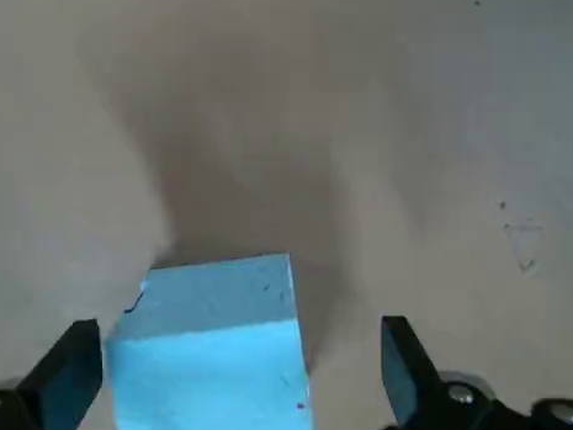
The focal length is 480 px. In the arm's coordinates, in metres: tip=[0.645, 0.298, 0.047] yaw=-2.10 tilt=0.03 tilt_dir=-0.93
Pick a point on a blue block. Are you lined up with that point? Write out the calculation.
Blue block: at (208, 367)
Spot straight below the gripper: (245, 320)
Gap right in the image: about -0.010 m
Gap up in the image: about -0.006 m
Image right, in the arm's axes = (cos(yaw), sin(yaw)) = (cos(-2.10), sin(-2.10)) = (-0.505, -0.863)
Image up, in the arm's axes = (-sin(yaw), cos(yaw)) = (0.863, -0.505)
Move = gap right * image right + gap up * image up = -0.010 * (-0.505, -0.863) + (-0.006) * (0.863, -0.505) = (0.000, 0.012) m
New position = tip + move = (0.645, 0.298) + (0.000, 0.012) = (0.645, 0.310) m
Length of the move = sqrt(0.000^2 + 0.012^2) = 0.012 m
Lined up (within 0.02 m)? 0.012 < 0.02, so yes
